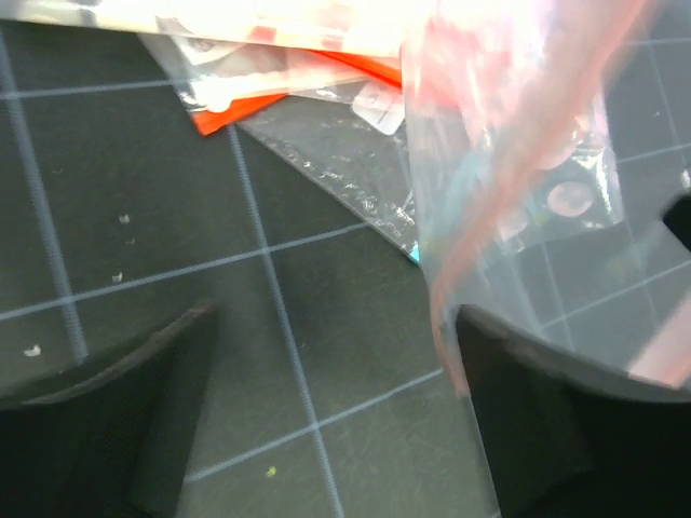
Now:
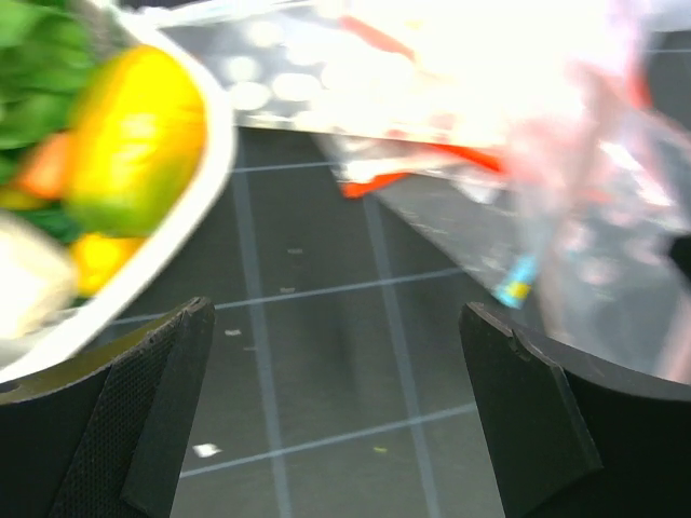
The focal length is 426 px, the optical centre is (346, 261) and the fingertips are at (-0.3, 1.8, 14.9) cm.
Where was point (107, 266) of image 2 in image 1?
out of view
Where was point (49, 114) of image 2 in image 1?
out of view
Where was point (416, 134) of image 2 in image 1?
[296, 36]
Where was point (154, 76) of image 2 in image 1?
out of view
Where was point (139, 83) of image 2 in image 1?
out of view
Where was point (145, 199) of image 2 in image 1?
out of view
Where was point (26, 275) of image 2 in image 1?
out of view
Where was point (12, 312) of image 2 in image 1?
out of view
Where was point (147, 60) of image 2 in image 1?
out of view
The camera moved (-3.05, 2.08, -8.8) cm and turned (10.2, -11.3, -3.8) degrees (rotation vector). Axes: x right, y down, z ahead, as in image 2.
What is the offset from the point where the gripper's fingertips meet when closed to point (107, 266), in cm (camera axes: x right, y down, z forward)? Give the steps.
In image 1: out of view, so can't triangulate
Depth ~ 24.5 cm
Right of the camera ~ -13.9 cm
Down from the camera ~ 0.3 cm
From the fingertips = (right, down, depth) - fingertips = (-13.9, 0.3, 24.5) - (-0.3, 1.8, 14.9) = (-13.6, -1.5, 9.6) cm
Is that point where the fingertips would close? no
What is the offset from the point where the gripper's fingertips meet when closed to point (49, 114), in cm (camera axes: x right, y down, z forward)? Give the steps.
In image 1: out of view, so can't triangulate
Depth ~ 22.7 cm
Right of the camera ~ -16.1 cm
Down from the camera ~ -7.9 cm
From the fingertips = (right, down, depth) - fingertips = (-16.1, -7.9, 22.7) - (-0.3, 1.8, 14.9) = (-15.8, -9.7, 7.8) cm
Is that point where the fingertips would close? no
